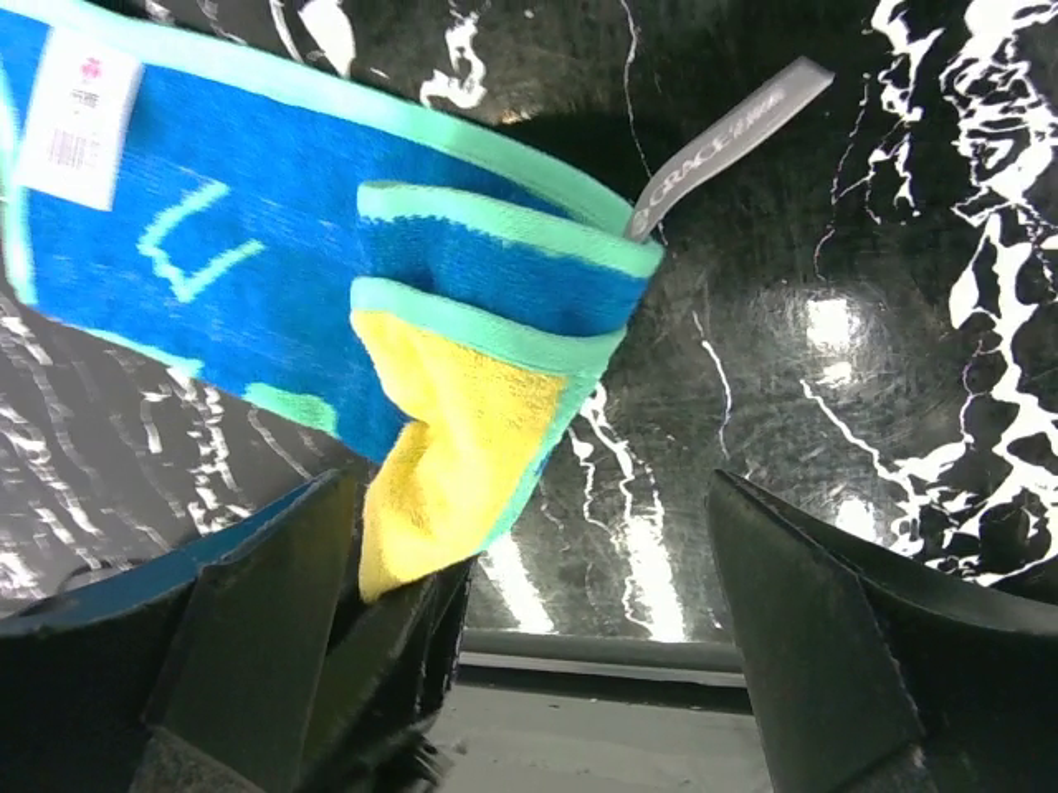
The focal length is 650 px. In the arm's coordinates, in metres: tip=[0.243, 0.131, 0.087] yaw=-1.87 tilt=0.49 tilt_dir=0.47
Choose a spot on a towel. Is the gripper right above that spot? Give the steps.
Towel: pixel (417, 288)
Going straight down, the gripper lands at: (562, 431)
Offset right in the image ≈ -0.039 m
Offset up in the image ≈ 0.034 m
Image right, in the arm's axes = (cos(yaw), sin(yaw)) = (cos(-1.87), sin(-1.87)) = (-0.295, -0.956)
Image up, in the arm's axes = (-sin(yaw), cos(yaw)) = (0.956, -0.295)
Move = offset right * image right + offset up * image up = -0.039 * (-0.295, -0.956) + 0.034 * (0.956, -0.295) = (0.044, 0.027) m
Goal = tip + move = (0.243, 0.131) + (0.044, 0.027) = (0.287, 0.158) m
Length of the move = sqrt(0.044^2 + 0.027^2) = 0.052 m
Lined up (within 0.02 m)? 0.052 >= 0.02, so no
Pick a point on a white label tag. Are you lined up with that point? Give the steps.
White label tag: pixel (86, 83)
Going straight down, the gripper lands at: (562, 431)
Offset right in the image ≈ -0.179 m
Offset up in the image ≈ 0.079 m
Image right, in the arm's axes = (cos(yaw), sin(yaw)) = (cos(-1.87), sin(-1.87)) = (-0.295, -0.956)
Image up, in the arm's axes = (-sin(yaw), cos(yaw)) = (0.956, -0.295)
Move = offset right * image right + offset up * image up = -0.179 * (-0.295, -0.956) + 0.079 * (0.956, -0.295) = (0.128, 0.148) m
Goal = tip + move = (0.243, 0.131) + (0.128, 0.148) = (0.371, 0.279) m
Length of the move = sqrt(0.128^2 + 0.148^2) = 0.196 m
Lined up (within 0.02 m)? 0.196 >= 0.02, so no
